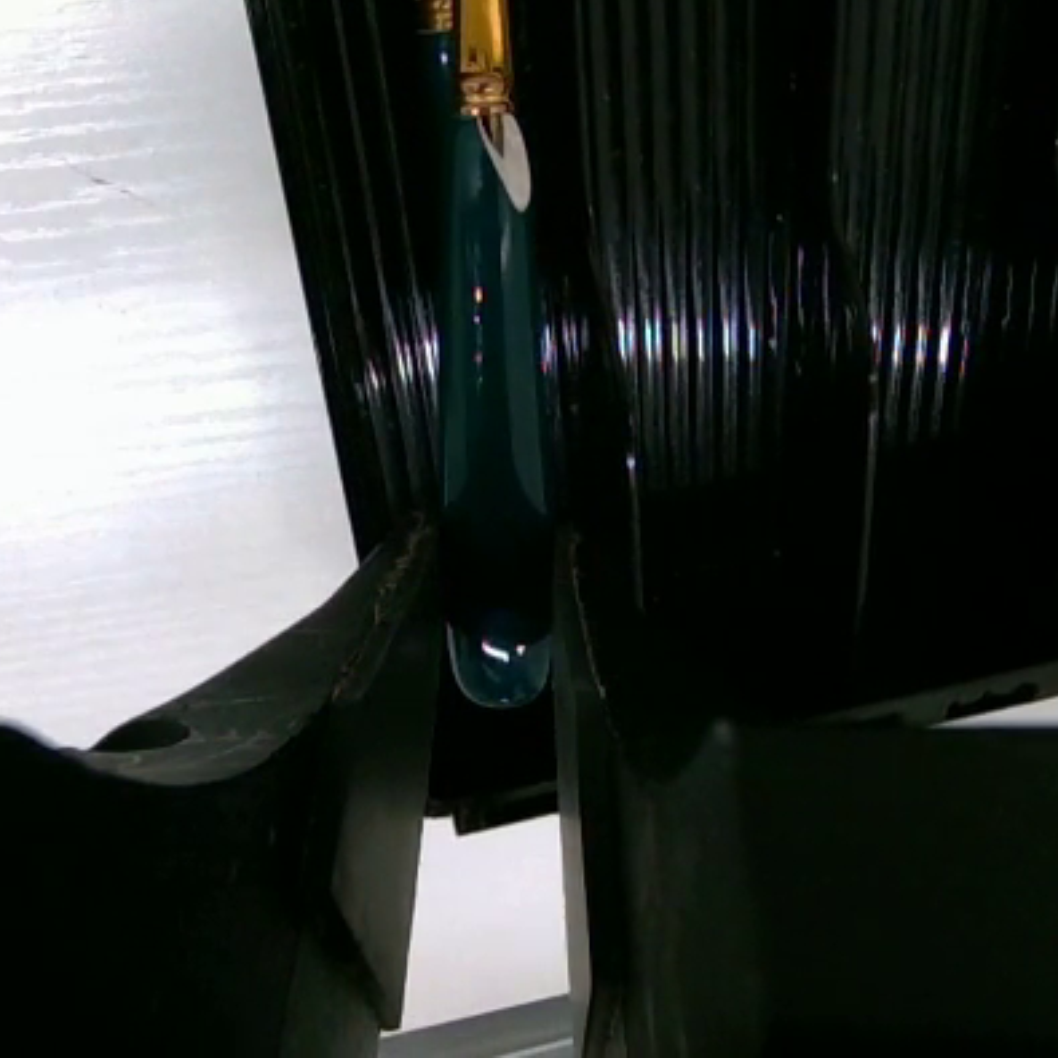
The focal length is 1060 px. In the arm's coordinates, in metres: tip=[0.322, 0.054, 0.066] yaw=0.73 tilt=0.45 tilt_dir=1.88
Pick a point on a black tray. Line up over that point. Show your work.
Black tray: pixel (863, 175)
Going straight down, the gripper lands at: (456, 393)
Error right in the image ≈ 0.072 m
Error up in the image ≈ 0.039 m
Image right, in the arm's axes = (cos(yaw), sin(yaw)) = (cos(0.73), sin(0.73)) = (0.745, 0.667)
Image up, in the arm's axes = (-sin(yaw), cos(yaw)) = (-0.667, 0.745)
Move = error right * image right + error up * image up = 0.072 * (0.745, 0.667) + 0.039 * (-0.667, 0.745) = (0.028, 0.077) m
New position = tip + move = (0.322, 0.054) + (0.028, 0.077) = (0.350, 0.131) m
Length of the move = sqrt(0.028^2 + 0.077^2) = 0.082 m
Lined up already (within 0.02 m)? 0.082 >= 0.02, so no
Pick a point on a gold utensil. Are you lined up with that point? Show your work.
Gold utensil: pixel (491, 376)
Going straight down, the gripper lands at: (456, 393)
Error right in the image ≈ -0.001 m
Error up in the image ≈ 0.028 m
Image right, in the arm's axes = (cos(yaw), sin(yaw)) = (cos(0.73), sin(0.73)) = (0.745, 0.667)
Image up, in the arm's axes = (-sin(yaw), cos(yaw)) = (-0.667, 0.745)
Move = error right * image right + error up * image up = -0.001 * (0.745, 0.667) + 0.028 * (-0.667, 0.745) = (-0.019, 0.020) m
New position = tip + move = (0.322, 0.054) + (-0.019, 0.020) = (0.303, 0.074) m
Length of the move = sqrt((-0.019)^2 + 0.020^2) = 0.028 m
Lined up (within 0.02 m)? 0.028 >= 0.02, so no
